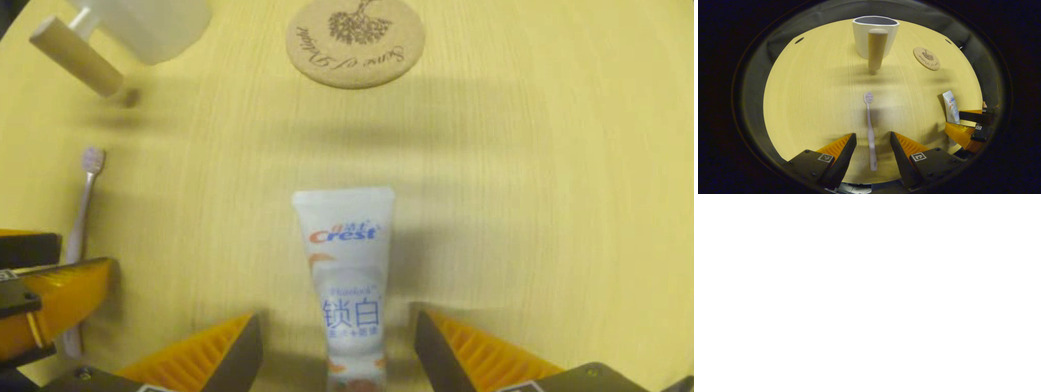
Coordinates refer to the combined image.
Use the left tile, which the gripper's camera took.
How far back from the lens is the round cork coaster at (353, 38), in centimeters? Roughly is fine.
Its depth is about 19 centimeters.

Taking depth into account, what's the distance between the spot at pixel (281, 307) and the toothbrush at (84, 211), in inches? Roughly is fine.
Roughly 6 inches.

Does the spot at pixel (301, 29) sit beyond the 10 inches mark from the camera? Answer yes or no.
No.

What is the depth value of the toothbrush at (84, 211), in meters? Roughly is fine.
It's 0.18 meters away.

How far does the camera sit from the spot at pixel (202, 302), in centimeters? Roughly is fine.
Depth: 17 centimeters.

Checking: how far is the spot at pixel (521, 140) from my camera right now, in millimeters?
178 millimeters.

